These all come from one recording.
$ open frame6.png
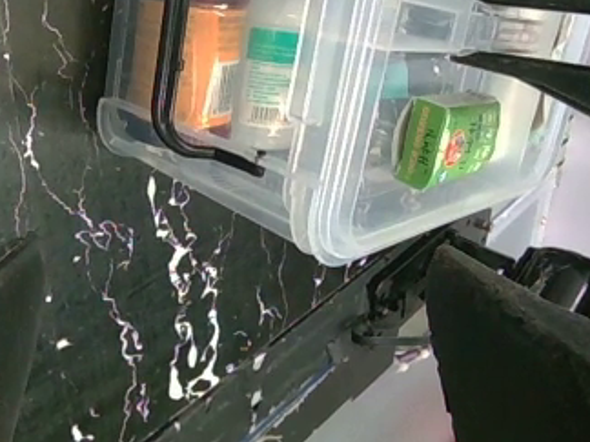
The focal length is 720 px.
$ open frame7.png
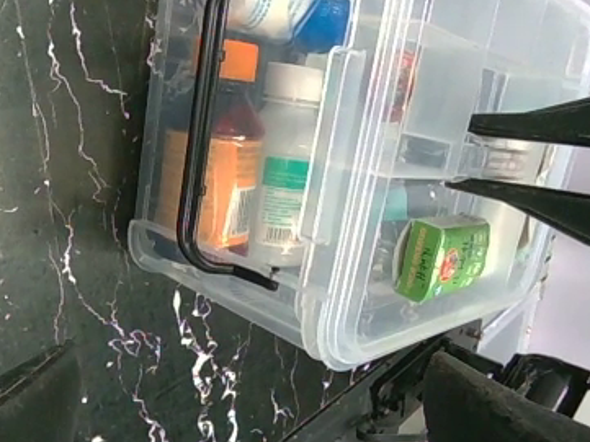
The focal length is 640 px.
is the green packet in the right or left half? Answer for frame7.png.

right

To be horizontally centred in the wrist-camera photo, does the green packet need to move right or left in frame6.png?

left

